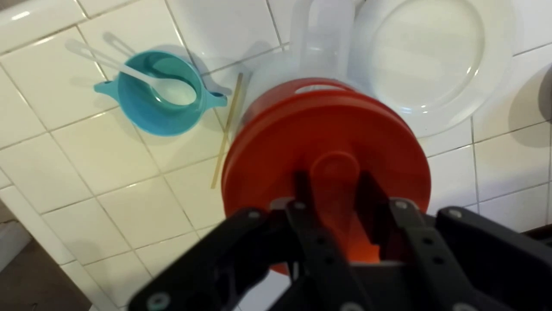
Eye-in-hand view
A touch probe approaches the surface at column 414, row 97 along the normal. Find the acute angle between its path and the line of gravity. 2 deg
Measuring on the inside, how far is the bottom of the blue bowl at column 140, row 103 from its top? 5.5 centimetres
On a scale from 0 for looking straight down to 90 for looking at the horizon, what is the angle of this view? 26 deg
